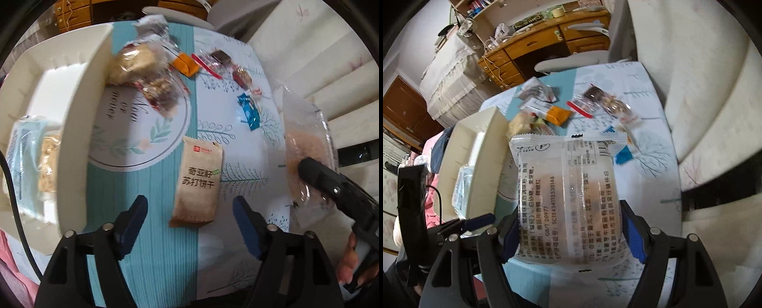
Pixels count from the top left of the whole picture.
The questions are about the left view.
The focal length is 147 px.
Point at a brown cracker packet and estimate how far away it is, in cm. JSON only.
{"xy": [197, 187], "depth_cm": 20.5}
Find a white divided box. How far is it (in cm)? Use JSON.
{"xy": [78, 132], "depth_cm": 12.7}
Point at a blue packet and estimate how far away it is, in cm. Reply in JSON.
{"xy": [248, 114], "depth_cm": 24.8}
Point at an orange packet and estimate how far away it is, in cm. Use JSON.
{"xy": [186, 64], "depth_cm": 21.9}
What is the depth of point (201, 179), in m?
0.208
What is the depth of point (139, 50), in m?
0.162
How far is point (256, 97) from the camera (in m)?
0.285
